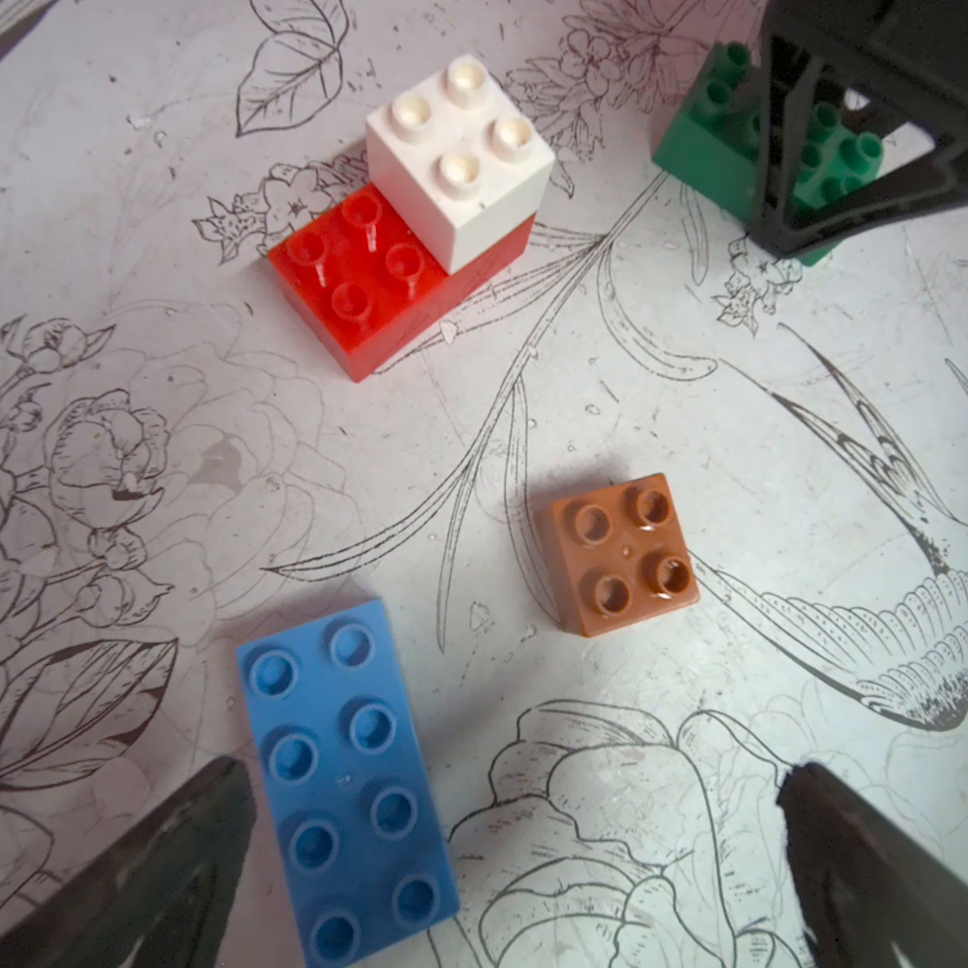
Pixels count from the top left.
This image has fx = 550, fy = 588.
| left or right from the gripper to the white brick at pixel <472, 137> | left |
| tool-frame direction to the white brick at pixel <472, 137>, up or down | up |
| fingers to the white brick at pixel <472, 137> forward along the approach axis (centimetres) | 8.4 |
